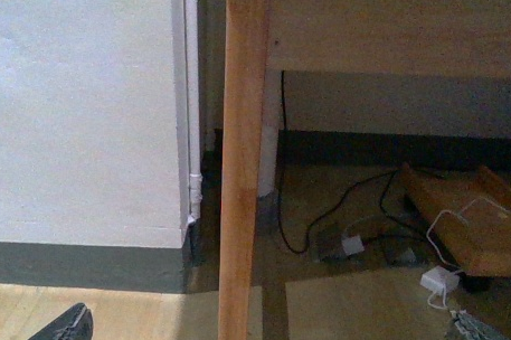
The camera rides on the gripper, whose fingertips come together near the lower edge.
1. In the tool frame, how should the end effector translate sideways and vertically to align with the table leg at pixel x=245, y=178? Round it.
It's 0.01 m right and 0.11 m down.
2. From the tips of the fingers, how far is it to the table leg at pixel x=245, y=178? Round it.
The gap is 0.36 m.
